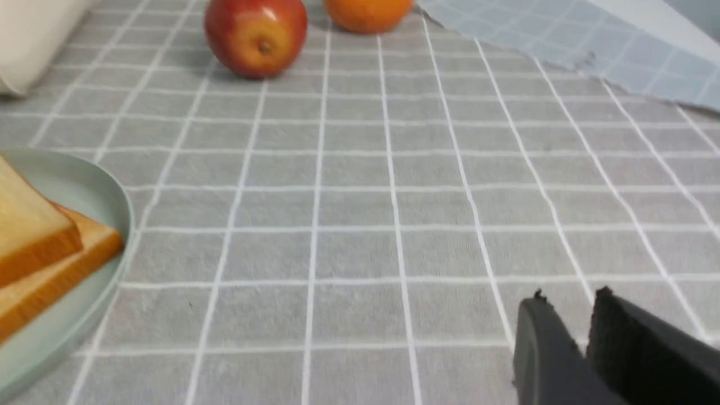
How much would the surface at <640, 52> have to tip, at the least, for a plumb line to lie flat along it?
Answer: 84°
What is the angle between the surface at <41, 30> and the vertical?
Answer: 3°
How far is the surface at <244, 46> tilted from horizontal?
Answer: 89°
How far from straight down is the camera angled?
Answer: 49°
